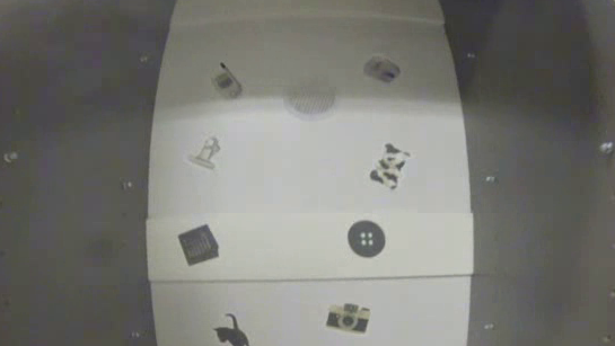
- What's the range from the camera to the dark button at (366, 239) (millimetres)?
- About 390 mm
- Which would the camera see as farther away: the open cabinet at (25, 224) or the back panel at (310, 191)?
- The back panel
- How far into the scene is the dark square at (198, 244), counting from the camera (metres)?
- About 0.385 m
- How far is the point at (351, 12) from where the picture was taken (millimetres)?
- About 488 mm
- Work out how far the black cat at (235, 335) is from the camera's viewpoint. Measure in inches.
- About 14.0 in
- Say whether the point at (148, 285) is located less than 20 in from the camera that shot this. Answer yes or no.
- Yes
